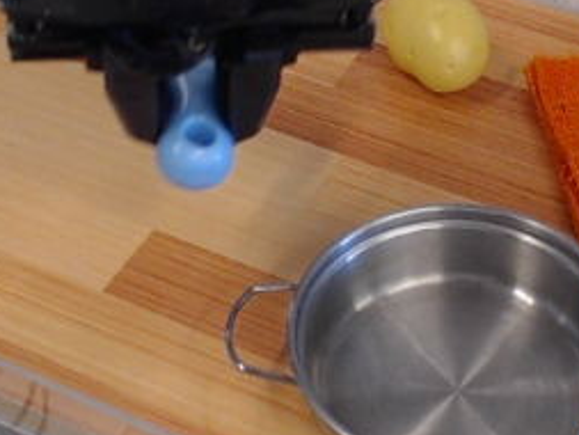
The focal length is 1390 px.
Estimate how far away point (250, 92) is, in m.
0.39
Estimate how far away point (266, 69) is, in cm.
38.2
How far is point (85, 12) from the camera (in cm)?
35.8
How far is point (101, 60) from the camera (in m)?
0.37
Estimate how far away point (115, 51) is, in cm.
37.1
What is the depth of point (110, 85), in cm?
38.1
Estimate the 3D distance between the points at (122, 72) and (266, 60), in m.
0.04
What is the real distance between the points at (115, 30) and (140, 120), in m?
0.04
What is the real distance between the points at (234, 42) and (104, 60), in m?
0.04
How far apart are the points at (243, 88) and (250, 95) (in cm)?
0.5
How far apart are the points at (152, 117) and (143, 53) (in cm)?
3.1
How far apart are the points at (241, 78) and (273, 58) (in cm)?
1.3
